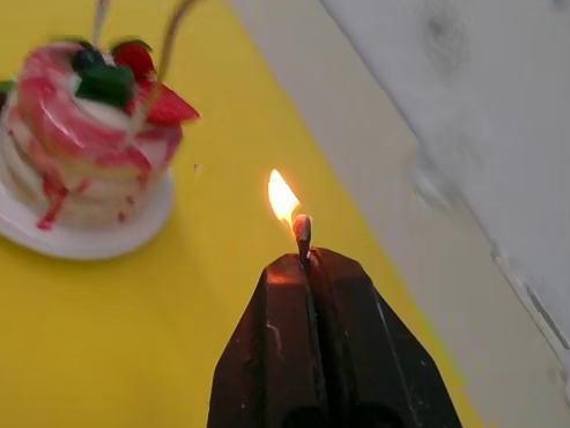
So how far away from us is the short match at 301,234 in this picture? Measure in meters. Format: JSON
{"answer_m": 0.10}
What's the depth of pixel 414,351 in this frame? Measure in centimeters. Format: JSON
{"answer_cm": 7}
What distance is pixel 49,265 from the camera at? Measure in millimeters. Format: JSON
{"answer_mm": 224}
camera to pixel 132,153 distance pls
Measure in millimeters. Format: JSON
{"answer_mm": 206}
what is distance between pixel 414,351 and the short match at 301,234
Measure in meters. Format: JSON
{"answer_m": 0.04}
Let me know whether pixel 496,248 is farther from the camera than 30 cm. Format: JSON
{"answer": true}
